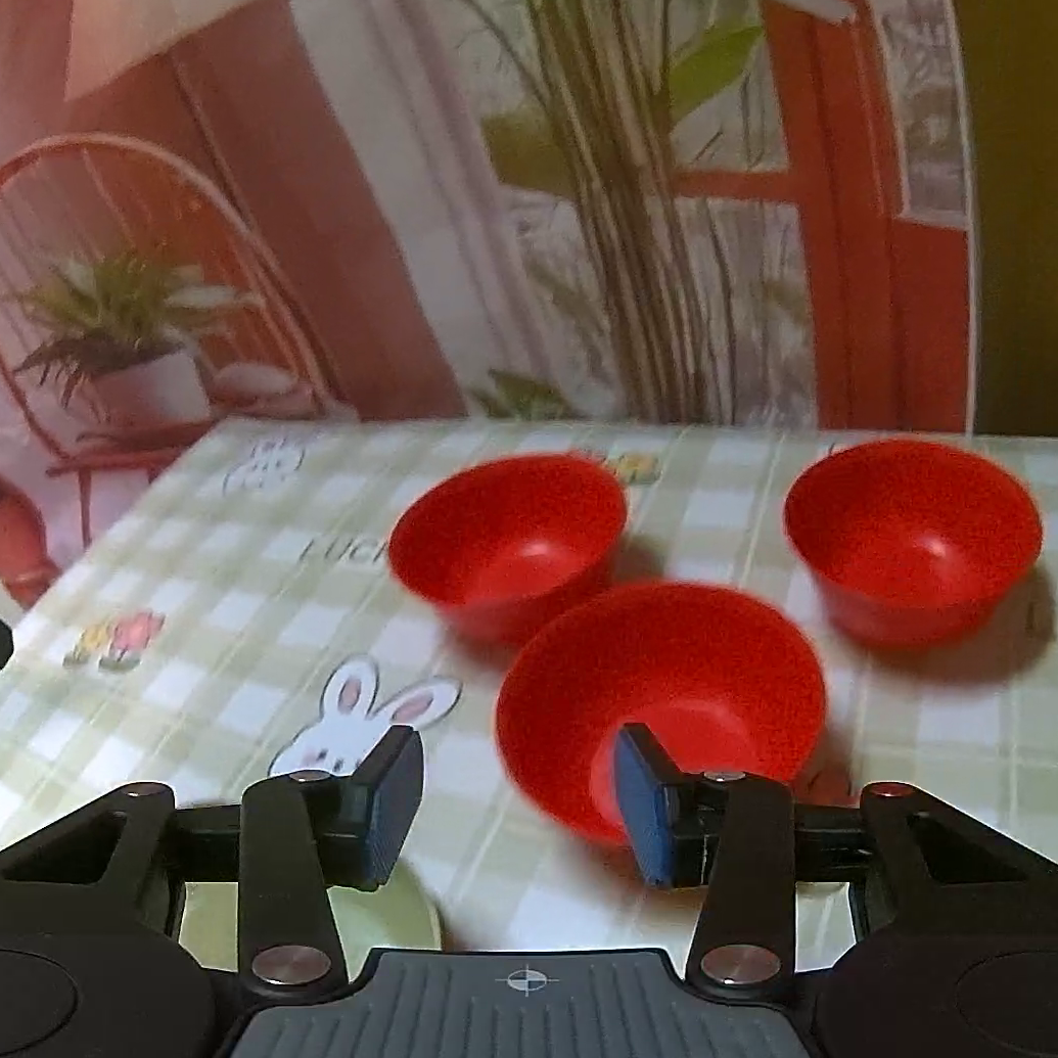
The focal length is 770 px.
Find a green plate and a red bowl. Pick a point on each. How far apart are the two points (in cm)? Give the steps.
Green plate: at (397, 915), depth ≈ 23.0 cm
Red bowl: at (708, 667), depth ≈ 30.1 cm
Gap in the image plane ≈ 13.8 cm
Depth gap = 30.1 − 23.0 = 7.1 cm
Total distance = √(gap in the image plane² + depth gap²) = √(13.8² + 7.1²) = 15.5 cm
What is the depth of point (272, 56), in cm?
41.4
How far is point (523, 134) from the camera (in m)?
0.428
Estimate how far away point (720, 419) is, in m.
0.534
